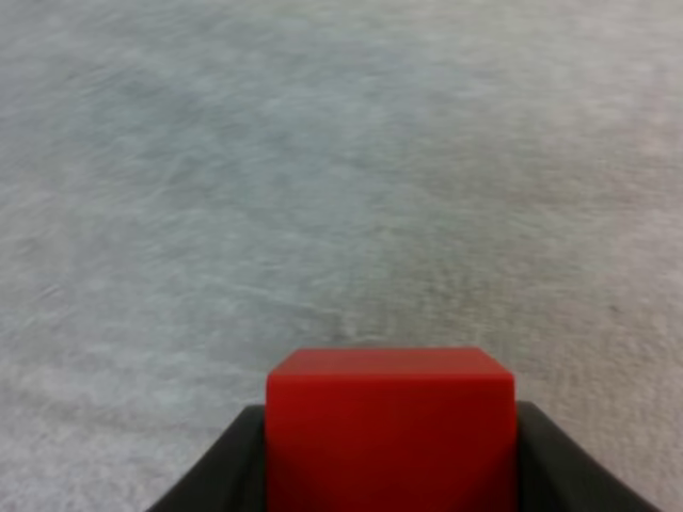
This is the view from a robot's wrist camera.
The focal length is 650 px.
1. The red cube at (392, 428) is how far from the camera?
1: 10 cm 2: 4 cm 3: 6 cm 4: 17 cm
1
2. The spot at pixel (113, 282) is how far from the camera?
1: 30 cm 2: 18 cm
1
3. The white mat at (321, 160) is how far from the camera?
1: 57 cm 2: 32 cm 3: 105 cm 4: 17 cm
2
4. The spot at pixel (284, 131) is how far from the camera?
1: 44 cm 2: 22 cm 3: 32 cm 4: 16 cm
3
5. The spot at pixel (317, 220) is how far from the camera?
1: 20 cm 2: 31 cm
2
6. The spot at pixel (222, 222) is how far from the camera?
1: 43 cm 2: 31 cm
2
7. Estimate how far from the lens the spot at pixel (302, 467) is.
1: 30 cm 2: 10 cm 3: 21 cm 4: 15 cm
2
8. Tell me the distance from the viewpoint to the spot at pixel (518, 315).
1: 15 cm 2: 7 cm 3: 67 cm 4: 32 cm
4
